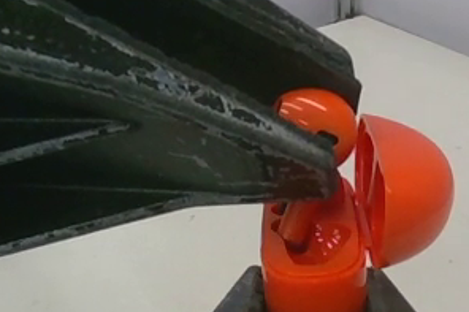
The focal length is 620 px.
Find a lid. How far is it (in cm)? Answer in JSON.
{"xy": [404, 181], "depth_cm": 11.1}
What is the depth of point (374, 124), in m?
0.125
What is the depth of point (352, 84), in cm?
11.7
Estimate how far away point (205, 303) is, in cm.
42.3
